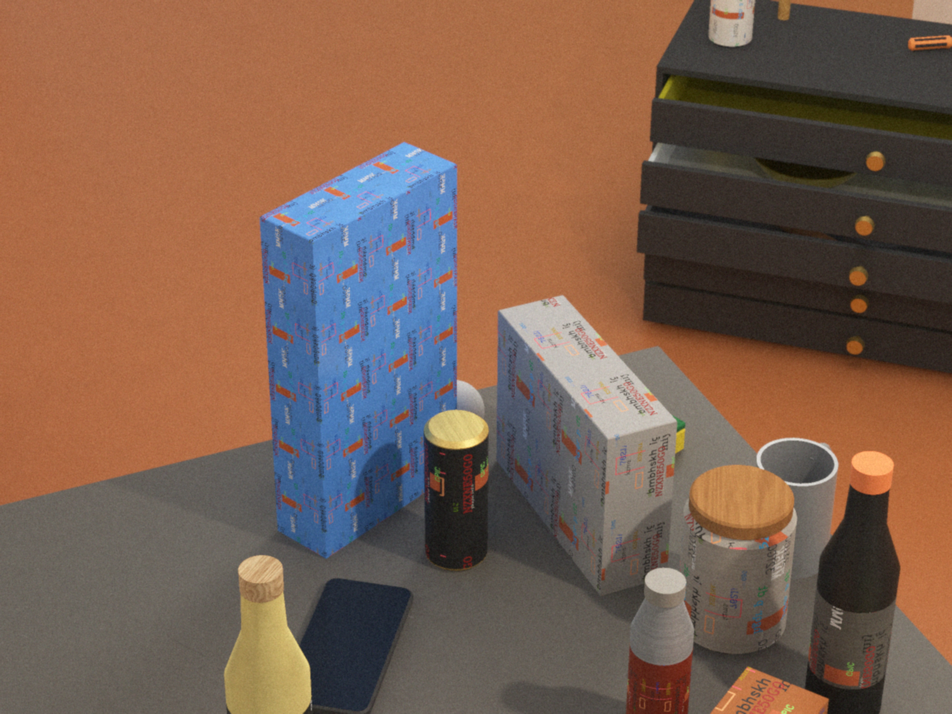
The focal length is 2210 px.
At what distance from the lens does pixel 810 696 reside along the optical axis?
1.62m

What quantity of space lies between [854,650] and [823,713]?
2.59 inches

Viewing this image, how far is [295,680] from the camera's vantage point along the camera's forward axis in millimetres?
1529

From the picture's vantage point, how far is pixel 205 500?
194.1 centimetres

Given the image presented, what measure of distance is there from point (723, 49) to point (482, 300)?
55.8 centimetres

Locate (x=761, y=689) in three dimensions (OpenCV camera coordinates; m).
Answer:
(0.210, 0.245, 1.625)

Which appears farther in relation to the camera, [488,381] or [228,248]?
[228,248]

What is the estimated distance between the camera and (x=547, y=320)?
1.89 meters

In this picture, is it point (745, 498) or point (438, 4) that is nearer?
point (745, 498)

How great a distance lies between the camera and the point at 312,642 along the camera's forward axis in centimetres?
177.1

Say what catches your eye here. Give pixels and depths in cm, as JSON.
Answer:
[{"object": "jar", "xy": [738, 558], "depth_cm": 171.2}]

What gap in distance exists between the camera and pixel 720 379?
3367 millimetres

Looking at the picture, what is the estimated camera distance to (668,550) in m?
1.84

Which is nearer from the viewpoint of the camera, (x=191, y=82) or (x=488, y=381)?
(x=488, y=381)

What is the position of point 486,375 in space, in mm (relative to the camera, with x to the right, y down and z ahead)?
(16, 28, 3374)

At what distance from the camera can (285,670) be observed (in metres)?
1.52

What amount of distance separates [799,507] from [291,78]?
8.436 feet

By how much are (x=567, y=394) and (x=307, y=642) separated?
0.29m
